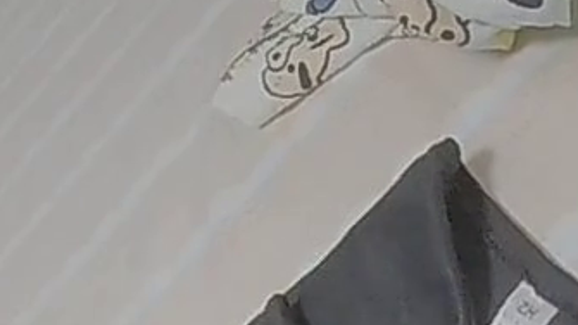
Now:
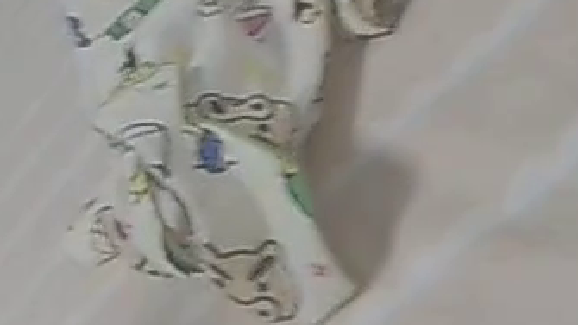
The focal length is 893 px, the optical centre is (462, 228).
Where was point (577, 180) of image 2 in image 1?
out of view
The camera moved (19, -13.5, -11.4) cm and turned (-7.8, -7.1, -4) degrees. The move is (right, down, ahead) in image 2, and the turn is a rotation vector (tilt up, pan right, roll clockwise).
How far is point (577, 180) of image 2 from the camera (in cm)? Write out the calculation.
In image 1: out of view, so can't triangulate
Depth by eye ≈ 30.1 cm
